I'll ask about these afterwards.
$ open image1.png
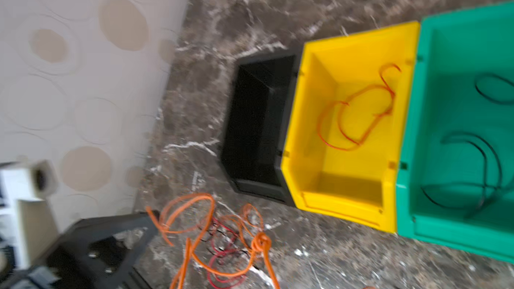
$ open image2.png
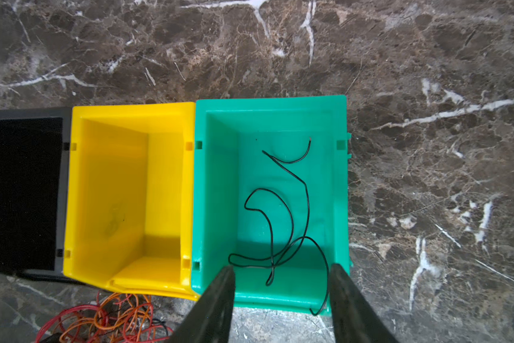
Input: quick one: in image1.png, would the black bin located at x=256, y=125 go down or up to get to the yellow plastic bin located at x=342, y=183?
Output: down
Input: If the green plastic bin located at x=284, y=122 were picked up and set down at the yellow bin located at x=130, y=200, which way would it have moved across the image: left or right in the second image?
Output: left
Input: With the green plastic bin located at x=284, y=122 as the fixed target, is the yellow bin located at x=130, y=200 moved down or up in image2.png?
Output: up
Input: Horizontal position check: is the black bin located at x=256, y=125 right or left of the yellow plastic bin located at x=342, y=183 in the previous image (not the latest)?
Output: left
